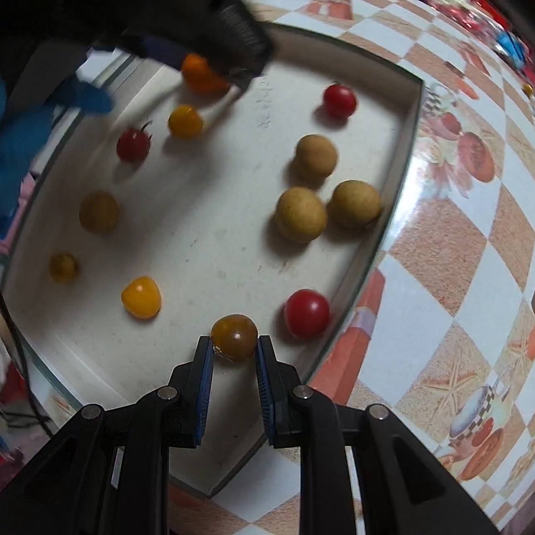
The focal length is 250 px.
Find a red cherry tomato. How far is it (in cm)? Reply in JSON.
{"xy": [305, 309], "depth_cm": 11.3}
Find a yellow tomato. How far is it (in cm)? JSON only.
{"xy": [141, 298], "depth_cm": 12.9}
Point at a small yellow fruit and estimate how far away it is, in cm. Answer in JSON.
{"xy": [184, 123], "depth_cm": 12.9}
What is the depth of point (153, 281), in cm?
13.6
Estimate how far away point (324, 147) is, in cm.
11.0
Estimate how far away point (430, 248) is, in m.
0.118
